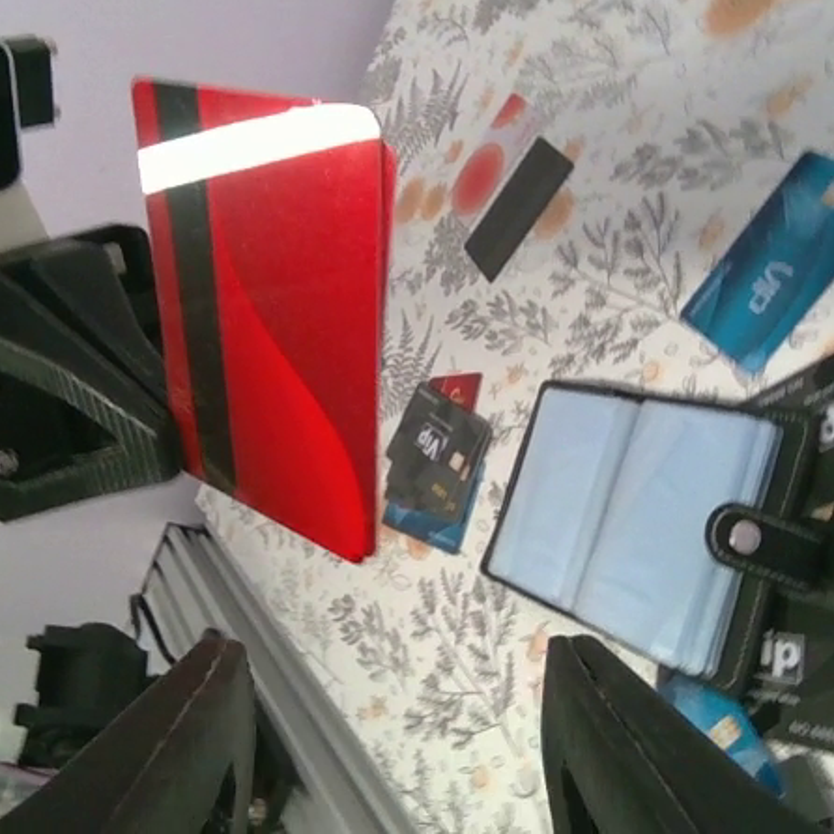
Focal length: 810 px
Could you estimate how far the blue card near (827, 206) is from the fingertips of the gripper?

approx. 0.297 m

Robot: what's my move to the propped-up red card near (264, 165) in my own frame, on all axes?

0.024 m left; 0.049 m up; 0.060 m forward

Gripper needs to go left or right to reach the card holder near (634, 464)?

right

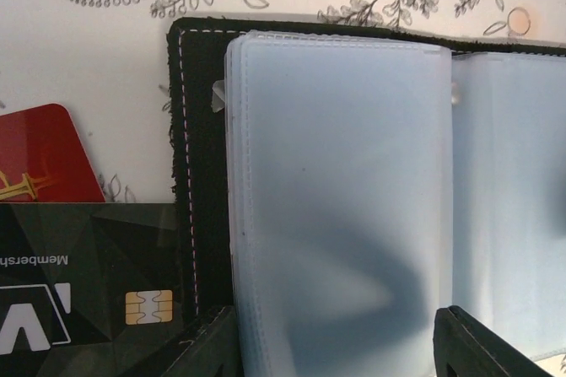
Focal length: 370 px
Could you estimate how far the propped-up red card near (29, 160) is from the fingertips of the gripper?

approx. 0.085 m

